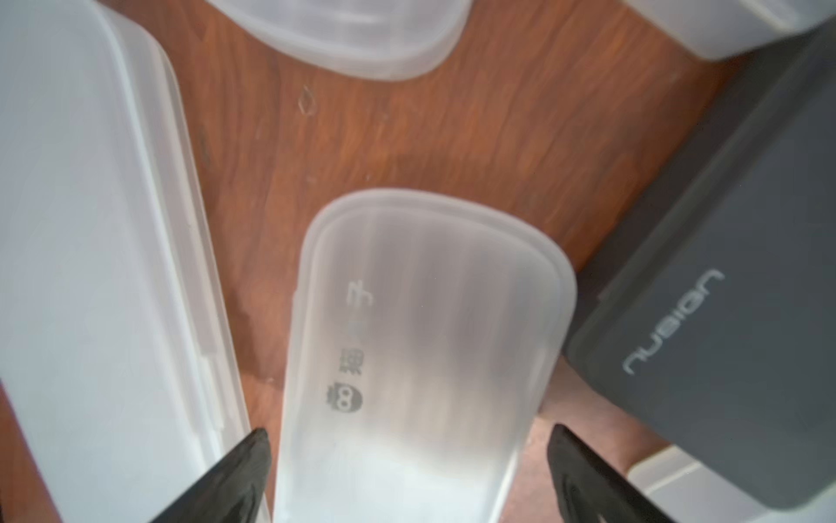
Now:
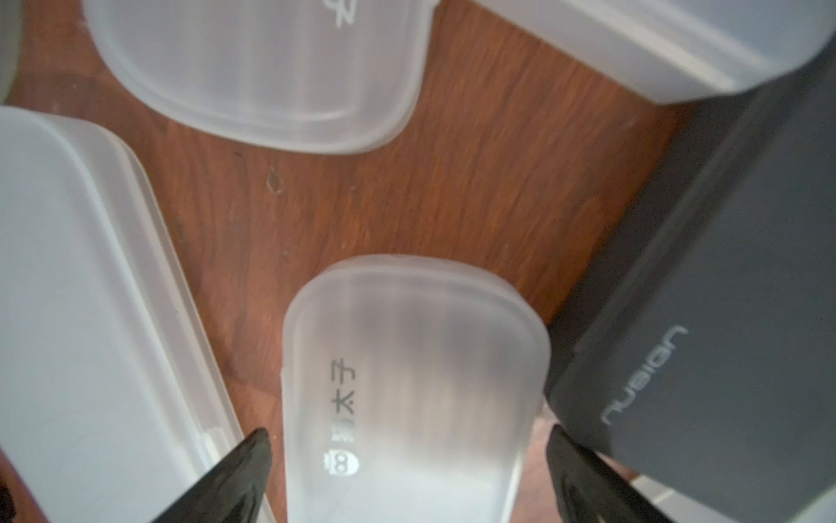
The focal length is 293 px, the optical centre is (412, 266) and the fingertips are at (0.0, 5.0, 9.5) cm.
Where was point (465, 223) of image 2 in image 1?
[495, 166]
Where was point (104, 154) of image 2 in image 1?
[139, 51]
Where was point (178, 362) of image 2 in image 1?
[184, 279]
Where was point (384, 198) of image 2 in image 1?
[416, 131]
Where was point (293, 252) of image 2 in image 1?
[316, 179]
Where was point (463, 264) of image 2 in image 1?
[489, 207]
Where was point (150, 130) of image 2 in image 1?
[186, 34]
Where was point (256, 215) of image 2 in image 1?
[284, 136]
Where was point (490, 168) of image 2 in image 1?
[528, 110]
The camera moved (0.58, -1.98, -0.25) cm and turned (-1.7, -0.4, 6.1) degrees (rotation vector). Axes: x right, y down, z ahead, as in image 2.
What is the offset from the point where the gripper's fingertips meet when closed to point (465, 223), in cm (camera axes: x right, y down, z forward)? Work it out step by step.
Match in image 1: (495, 166)
Lens distortion: small
Without the rotation = (495, 166) rotated by (1.7, 0.4, -6.1) degrees = (486, 147)
Shift in y = 147 - 223 = -76 px
Pixels from centre = 147 - 266 = -119 px
Depth = (focal length * move down - pixels from centre * move ahead) / shift = (293 * (-1.98) - (-119) * (-0.25)) / (-76) = (-580.14 - 29.75) / (-76) = -609.89 / (-76) = 8.0 cm
Right of the camera = (x - centre x) * depth / focal length = (465 - 412) * 8.0 / 293 = 1.4 cm
Down from the camera = (y - centre y) * depth / focal length = (223 - 266) * 8.0 / 293 = -1.2 cm
Offset = (right, down, depth) - fingertips = (1.4, -1.2, 8.0) - (0.0, 5.0, 9.5) = (1.4, -6.2, -1.5) cm
If I closed now, would that point be between the fingertips? no
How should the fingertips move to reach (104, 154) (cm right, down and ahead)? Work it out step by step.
Match in image 1: (139, 51)
Lens distortion: small
Without the rotation = (139, 51) rotated by (1.7, 0.4, -6.1) degrees = (115, 70)
Shift in y = 70 - 154 = -84 px
Pixels from centre = 70 - 266 = -196 px
Depth = (focal length * move down - pixels from centre * move ahead) / shift = (293 * (-1.98) - (-196) * (-0.25)) / (-84) = (-580.14 - 49) / (-84) = -629.14 / (-84) = 7.5 cm
Right of the camera ~ -7.9 cm
Down from the camera ~ -2.7 cm
Offset = (right, down, depth) - fingertips = (-7.9, -2.7, 7.5) - (0.0, 5.0, 9.5) = (-7.9, -7.7, -2.0) cm
If I closed now, would that point be between the fingertips? no
